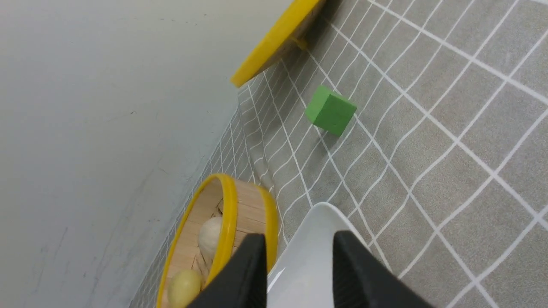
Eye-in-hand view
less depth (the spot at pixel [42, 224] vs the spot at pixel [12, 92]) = The spot at pixel [12, 92]
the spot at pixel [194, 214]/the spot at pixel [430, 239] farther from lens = The spot at pixel [194, 214]
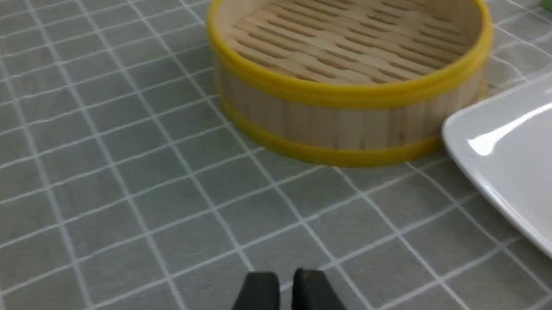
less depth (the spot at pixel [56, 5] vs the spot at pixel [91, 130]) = The spot at pixel [91, 130]
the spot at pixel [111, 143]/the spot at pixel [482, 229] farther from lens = The spot at pixel [111, 143]
